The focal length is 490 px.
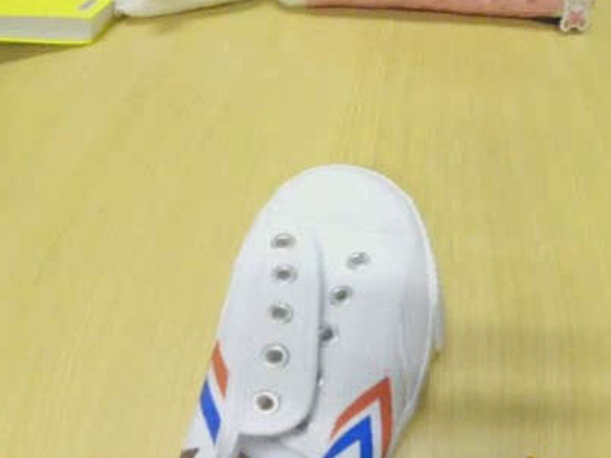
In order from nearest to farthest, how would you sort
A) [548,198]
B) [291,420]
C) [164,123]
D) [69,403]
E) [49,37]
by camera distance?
[291,420] < [69,403] < [548,198] < [164,123] < [49,37]

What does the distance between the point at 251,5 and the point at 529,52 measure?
0.30 m

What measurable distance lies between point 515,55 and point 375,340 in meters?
0.31

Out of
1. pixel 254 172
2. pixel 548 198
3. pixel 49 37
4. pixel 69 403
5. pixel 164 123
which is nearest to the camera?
pixel 69 403

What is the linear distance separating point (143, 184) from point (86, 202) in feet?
0.13

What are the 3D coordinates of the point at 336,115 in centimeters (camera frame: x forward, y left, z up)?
(31.1, -1.8, 8.4)

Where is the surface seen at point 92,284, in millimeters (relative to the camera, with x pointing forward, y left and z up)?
(241, 113, -30)

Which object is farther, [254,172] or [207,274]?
[254,172]

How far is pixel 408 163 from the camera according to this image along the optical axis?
0.875 feet

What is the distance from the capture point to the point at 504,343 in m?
0.18

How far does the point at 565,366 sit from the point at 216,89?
12.41 inches

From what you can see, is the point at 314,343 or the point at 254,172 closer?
the point at 314,343

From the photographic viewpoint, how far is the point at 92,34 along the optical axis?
474mm

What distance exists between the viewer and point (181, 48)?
43.1 centimetres

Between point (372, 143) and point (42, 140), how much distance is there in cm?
27.1

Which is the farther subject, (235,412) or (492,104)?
(492,104)

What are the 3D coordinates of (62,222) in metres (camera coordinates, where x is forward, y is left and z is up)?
(0.281, 0.153, 0.008)

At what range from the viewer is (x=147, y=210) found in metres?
0.27

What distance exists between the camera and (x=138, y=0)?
1.474ft

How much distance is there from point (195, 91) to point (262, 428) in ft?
0.99

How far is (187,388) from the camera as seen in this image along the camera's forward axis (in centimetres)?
19.2

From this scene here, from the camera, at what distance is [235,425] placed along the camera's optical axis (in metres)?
0.14

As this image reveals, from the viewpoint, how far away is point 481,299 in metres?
0.20
